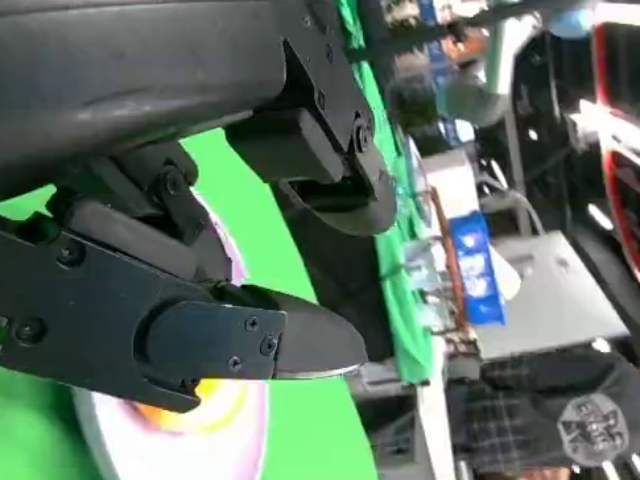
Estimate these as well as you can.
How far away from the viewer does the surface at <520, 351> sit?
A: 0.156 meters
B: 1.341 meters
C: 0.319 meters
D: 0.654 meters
B
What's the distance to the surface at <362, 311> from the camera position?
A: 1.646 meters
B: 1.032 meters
B
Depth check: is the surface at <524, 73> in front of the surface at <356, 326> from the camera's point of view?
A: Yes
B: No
B
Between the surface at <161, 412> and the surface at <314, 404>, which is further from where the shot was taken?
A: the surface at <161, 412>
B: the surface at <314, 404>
B
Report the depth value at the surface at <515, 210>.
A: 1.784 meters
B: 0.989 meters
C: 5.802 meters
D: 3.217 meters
C
